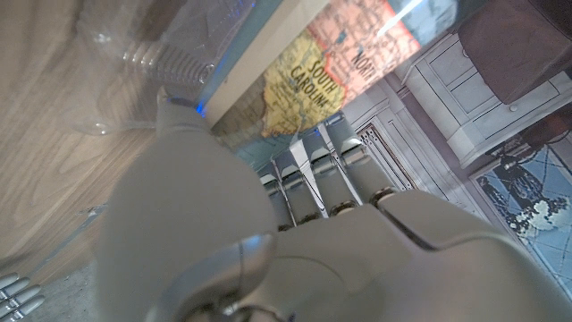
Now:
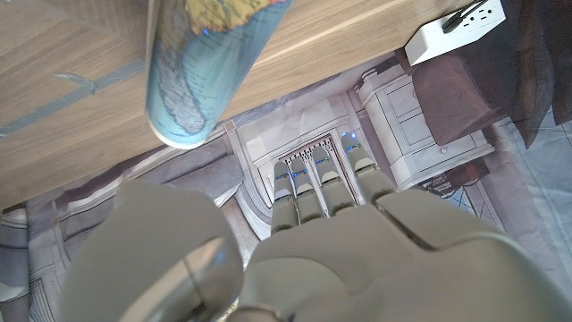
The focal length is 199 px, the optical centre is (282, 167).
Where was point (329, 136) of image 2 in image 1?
[371, 125]
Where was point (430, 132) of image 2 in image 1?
[492, 92]
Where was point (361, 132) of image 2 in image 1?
[406, 113]
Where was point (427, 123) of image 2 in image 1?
[487, 82]
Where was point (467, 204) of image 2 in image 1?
[557, 163]
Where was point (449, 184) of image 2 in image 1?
[527, 146]
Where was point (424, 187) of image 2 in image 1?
[493, 155]
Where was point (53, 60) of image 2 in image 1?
[135, 148]
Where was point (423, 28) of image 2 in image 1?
out of view
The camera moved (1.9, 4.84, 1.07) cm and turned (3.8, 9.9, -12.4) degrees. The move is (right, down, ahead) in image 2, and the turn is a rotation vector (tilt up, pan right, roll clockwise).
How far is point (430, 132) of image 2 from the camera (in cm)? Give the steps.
Same point in image 1: (492, 92)
Lens distortion: small, but non-square pixels can throw off triangulation
Depth ~ 44.5 cm
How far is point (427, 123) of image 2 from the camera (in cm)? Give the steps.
Same point in image 1: (487, 82)
Lens distortion: small, but non-square pixels can throw off triangulation
Depth ~ 44.5 cm
